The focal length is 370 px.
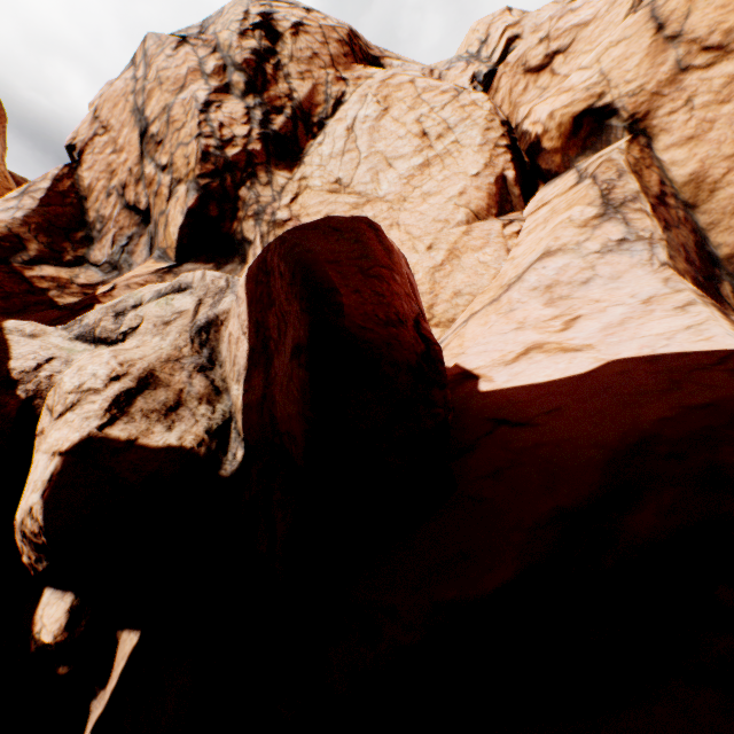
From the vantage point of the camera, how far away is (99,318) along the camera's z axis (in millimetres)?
9289

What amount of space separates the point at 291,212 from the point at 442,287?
8.09m

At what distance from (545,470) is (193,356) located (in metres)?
5.61

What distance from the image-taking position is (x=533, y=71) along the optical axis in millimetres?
17219

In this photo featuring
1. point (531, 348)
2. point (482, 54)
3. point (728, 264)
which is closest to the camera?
point (531, 348)

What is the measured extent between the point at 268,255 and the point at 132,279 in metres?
12.5

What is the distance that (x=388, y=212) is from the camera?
15.0 metres

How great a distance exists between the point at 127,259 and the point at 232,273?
711cm

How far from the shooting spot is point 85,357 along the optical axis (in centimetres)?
593

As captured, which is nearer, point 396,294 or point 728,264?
point 396,294

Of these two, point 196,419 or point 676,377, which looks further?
point 196,419

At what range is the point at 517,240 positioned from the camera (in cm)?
1244

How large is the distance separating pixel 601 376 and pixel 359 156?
16242 millimetres

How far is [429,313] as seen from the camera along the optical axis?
37.0 ft

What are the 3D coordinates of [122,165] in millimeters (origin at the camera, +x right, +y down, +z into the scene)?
(-12979, -10669, 19453)

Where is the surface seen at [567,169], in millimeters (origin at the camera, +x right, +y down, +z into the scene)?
(7745, -7656, 14203)

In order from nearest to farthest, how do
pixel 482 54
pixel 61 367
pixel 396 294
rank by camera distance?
pixel 396 294 → pixel 61 367 → pixel 482 54

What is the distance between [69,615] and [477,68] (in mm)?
27704

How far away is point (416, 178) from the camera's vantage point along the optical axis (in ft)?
52.1

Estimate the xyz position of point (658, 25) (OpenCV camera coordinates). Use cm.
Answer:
(967, -1130, 1216)

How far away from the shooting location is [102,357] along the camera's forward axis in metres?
5.77

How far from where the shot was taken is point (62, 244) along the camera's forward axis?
18938mm

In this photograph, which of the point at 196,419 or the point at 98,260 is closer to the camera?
the point at 196,419
